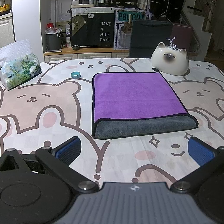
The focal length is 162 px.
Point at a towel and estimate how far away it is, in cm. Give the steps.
Position in the image: (135, 98)
Edge pixels: (92, 107), (181, 101)
Span in pixels = sqrt((181 - 92)^2 + (107 - 101)^2) = 89 px
Actual span ≈ 29.9 cm
Distance from the camera = focal length * actual span / span in pixels = 162 * 29.9 / 89 = 54.4 cm
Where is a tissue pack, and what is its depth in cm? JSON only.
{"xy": [19, 70], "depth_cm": 51.3}
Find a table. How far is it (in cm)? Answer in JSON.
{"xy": [26, 111], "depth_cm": 42.6}
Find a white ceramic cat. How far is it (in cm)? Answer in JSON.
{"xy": [170, 60], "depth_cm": 67.8}
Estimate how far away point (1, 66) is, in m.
0.461
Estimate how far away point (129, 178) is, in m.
0.317
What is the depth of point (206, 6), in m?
2.052
